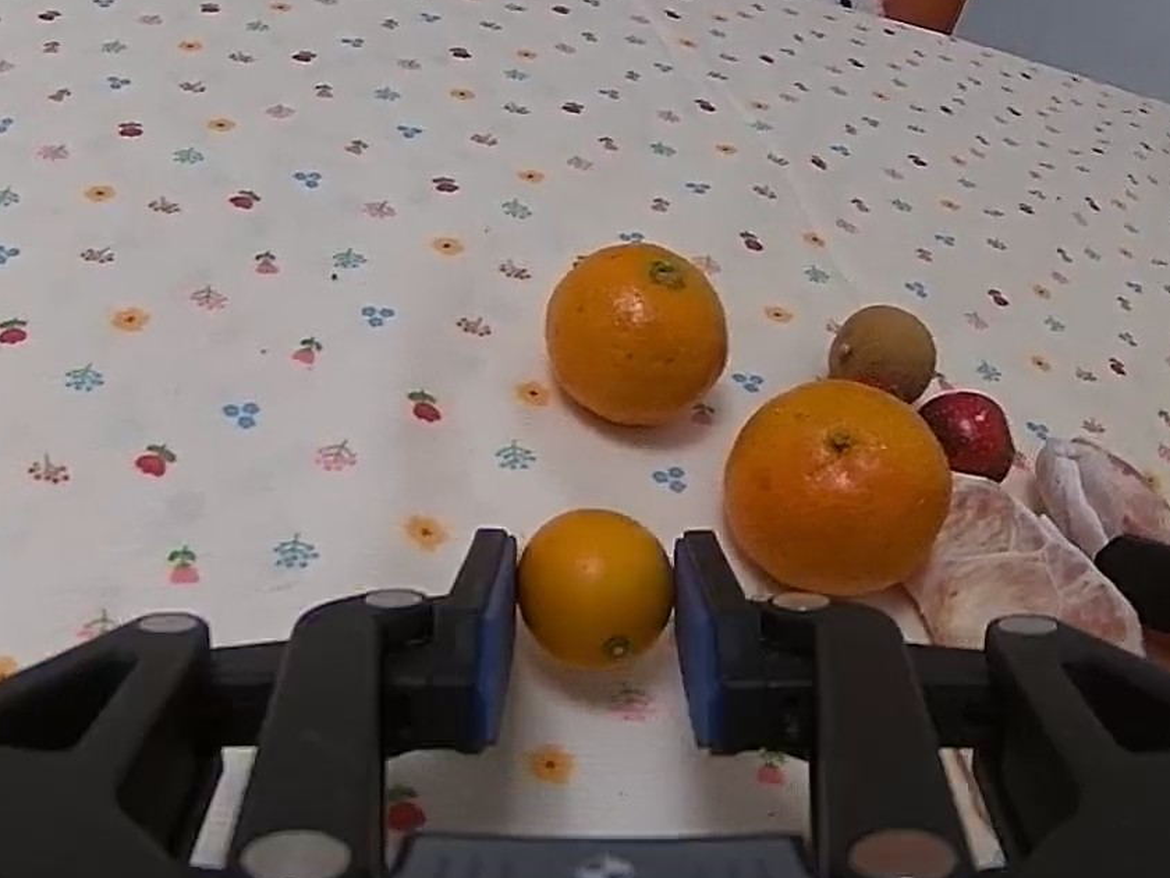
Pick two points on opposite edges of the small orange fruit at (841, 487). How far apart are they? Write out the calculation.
Actual size ~ 4.3 cm
Endpoints: (723, 487), (950, 487)
Apparent size = 950 - 723 = 227 px
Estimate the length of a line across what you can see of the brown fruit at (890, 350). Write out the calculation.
Actual size ~ 2.5 cm
Endpoints: (837, 333), (935, 365)
Apparent size = sqrt((935 - 837)**2 + (365 - 333)**2) = 103 px
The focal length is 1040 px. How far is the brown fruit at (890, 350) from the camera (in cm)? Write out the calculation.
Distance from the camera = focal length * actual size / apparent size = 1040 * 2.5 / 103 = 25.2 cm
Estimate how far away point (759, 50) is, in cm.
43.0
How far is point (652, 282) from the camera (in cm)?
21.1
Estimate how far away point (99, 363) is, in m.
0.191
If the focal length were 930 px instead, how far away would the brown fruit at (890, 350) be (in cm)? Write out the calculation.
Distance from the camera = focal length * actual size / apparent size = 930 * 2.5 / 103 = 22.6 cm
